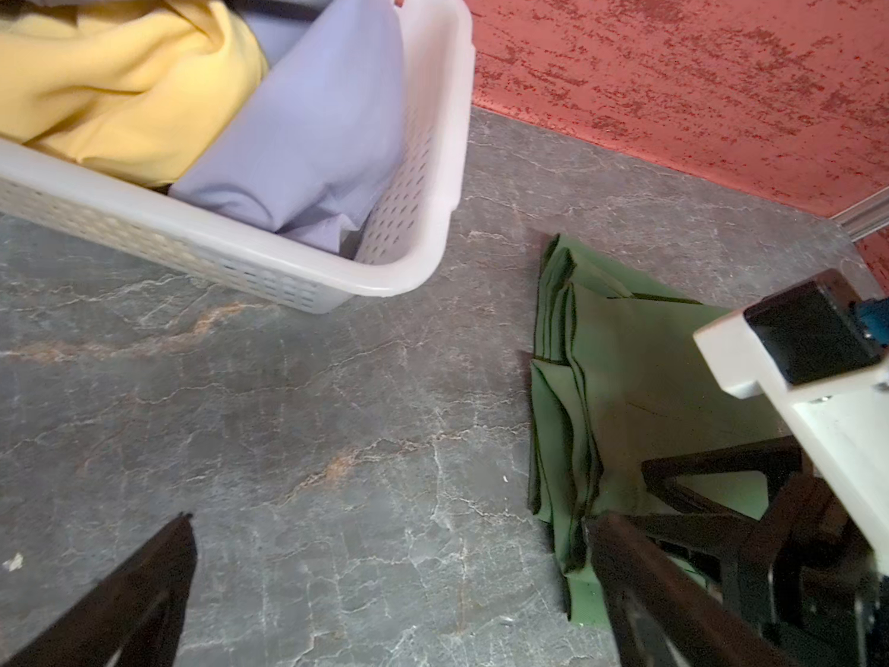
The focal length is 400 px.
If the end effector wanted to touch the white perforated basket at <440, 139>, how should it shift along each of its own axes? right: 0.025 meters, up: 0.065 meters, forward: 0.175 meters
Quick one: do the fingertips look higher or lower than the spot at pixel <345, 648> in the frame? higher
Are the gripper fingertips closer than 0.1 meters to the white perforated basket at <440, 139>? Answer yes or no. no
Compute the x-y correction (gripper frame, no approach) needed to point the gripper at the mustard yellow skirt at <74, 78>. left: 0.123 meters, up: 0.092 meters
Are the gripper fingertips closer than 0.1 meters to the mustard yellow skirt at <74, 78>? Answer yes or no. no
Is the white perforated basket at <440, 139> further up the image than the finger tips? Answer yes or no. yes
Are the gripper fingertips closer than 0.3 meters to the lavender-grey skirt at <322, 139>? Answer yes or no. yes
